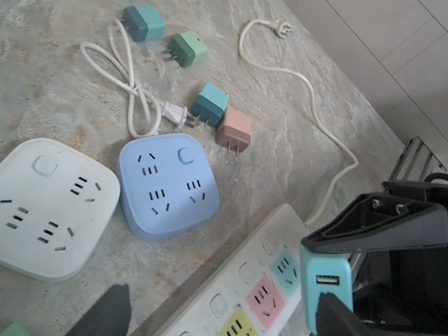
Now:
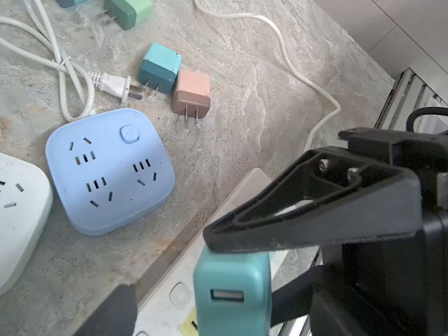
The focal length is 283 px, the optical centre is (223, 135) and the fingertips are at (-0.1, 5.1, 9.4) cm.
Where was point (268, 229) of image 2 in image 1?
[349, 239]
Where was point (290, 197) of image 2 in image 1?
[354, 224]
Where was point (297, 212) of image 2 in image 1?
[366, 229]
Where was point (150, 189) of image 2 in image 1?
[199, 206]
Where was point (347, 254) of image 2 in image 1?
[394, 269]
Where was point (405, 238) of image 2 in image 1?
[441, 248]
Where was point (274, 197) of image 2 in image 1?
[345, 222]
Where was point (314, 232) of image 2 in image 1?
[381, 242]
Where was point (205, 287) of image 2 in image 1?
[313, 274]
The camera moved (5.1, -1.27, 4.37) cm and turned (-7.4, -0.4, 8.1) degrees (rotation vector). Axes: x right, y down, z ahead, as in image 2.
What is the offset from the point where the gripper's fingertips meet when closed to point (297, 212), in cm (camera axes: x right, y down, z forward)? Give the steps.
Same point in image 1: (366, 229)
Lens distortion: small
With the camera's turn undone = (366, 229) rotated by (7.4, 0.4, -8.1) degrees = (373, 170)
Disparity in x = 373 - 297 = 76 px
Pixels from centre = 373 - 223 = 150 px
Depth = (focal length * move right - pixels from centre * move ahead) / disparity = (283 * 5.1 - 150 * 4.37) / 76 = (1443.3 - 655.5) / 76 = 787.8 / 76 = 10.4 cm
Right of the camera ~ 2.7 cm
Down from the camera ~ 2.6 cm
Offset = (right, down, depth) - fingertips = (2.7, 2.6, 10.4) - (-0.1, 5.1, 9.4) = (2.8, -2.5, 1.0) cm
Between the fingers? no
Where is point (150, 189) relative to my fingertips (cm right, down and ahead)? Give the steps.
Same point in image 1: (199, 206)
Lens distortion: small
With the camera's turn undone = (199, 206) rotated by (7.4, 0.4, -8.1) degrees = (209, 171)
Disparity in x = 209 - 150 = 59 px
Pixels from centre = 209 - 223 = -14 px
Depth = (focal length * move right - pixels from centre * move ahead) / disparity = (283 * 5.1 - (-14) * 4.37) / 59 = (1443.3 - (-61.18)) / 59 = 1504.48 / 59 = 25.5 cm
Right of the camera ~ -6.5 cm
Down from the camera ~ 4.5 cm
Offset = (right, down, depth) - fingertips = (-6.5, 4.5, 25.5) - (-0.1, 5.1, 9.4) = (-6.4, -0.6, 16.1) cm
Between the fingers? no
